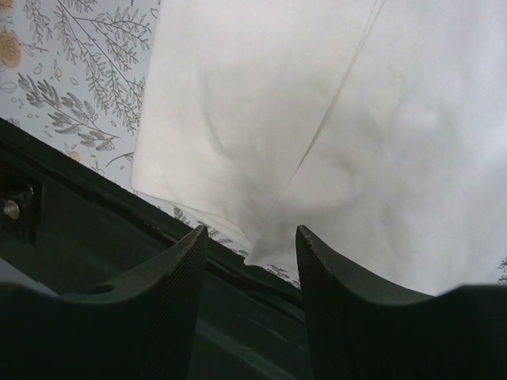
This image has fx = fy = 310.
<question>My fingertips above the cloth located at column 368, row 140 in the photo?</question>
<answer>No.</answer>
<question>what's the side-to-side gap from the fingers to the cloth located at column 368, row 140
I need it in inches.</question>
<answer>Something like 2.6 in to the right.</answer>
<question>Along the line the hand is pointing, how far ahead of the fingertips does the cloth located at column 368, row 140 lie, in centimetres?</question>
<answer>5.3 cm more.</answer>
